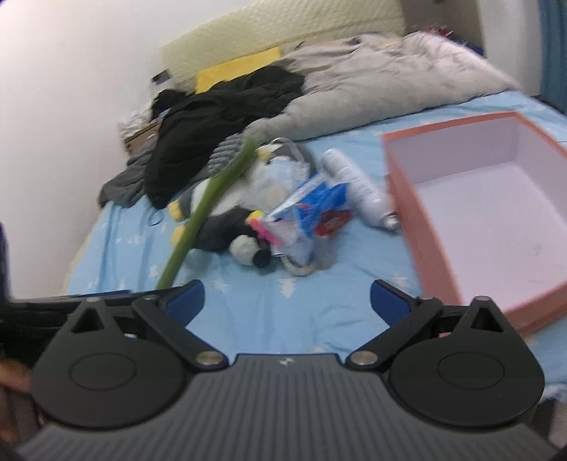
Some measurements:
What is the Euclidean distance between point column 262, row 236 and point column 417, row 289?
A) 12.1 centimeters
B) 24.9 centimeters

B

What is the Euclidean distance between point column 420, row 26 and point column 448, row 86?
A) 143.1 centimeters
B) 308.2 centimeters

A

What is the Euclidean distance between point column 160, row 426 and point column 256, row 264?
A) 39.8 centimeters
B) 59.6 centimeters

A

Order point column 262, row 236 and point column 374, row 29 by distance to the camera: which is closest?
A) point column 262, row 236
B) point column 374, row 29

A

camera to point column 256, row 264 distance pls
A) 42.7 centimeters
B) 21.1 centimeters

A

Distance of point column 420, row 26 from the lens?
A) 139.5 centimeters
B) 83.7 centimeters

A

